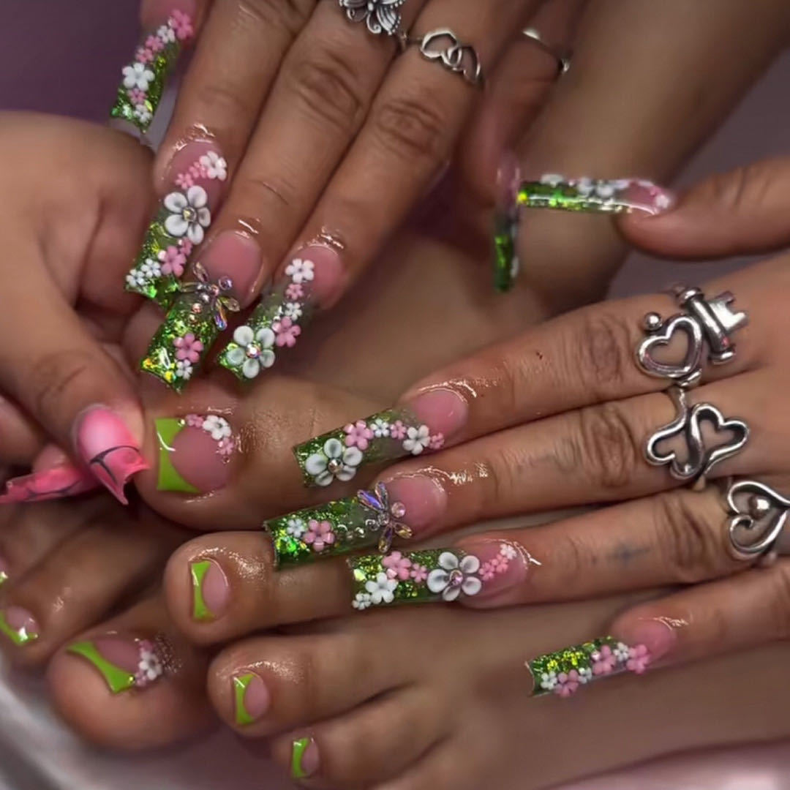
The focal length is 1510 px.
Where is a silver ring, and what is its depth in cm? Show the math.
Location: (698, 334)
Edges: (643, 369), (734, 300)
Size in pixels = √((734 − 643)² + (369 − 300)²) = 114 px
Physical size ≈ 2.5 cm
Distance = focal length × physical size ÷ size in pixels = 1510 × 2.5 ÷ 114 = 33.1 cm
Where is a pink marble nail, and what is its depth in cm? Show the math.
Location: (107, 448)
Edges: (88, 409), (127, 503)
Size in pixels = √((127 − 88)² + (503 − 409)²) = 102 px
Physical size ≈ 2.1 cm
Distance = focal length × physical size ÷ size in pixels = 1510 × 2.1 ÷ 102 = 31.1 cm
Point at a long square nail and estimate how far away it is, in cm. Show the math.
Location: (179, 221)
Edges: (148, 297), (211, 144)
Size in pixels = √((211 − 148)² + (297 − 144)²) = 165 px
Physical size ≈ 3.6 cm
Distance = focal length × physical size ÷ size in pixels = 1510 × 3.6 ÷ 165 = 32.9 cm
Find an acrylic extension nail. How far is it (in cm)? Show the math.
Location: (382, 437)
Edges: (301, 467), (465, 404)
Size in pixels = √((465 − 301)² + (467 − 404)²) = 176 px
Physical size ≈ 3.8 cm
Distance = focal length × physical size ÷ size in pixels = 1510 × 3.8 ÷ 176 = 32.6 cm
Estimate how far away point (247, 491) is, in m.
0.33
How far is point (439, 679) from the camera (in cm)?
35.5
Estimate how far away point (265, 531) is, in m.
0.34
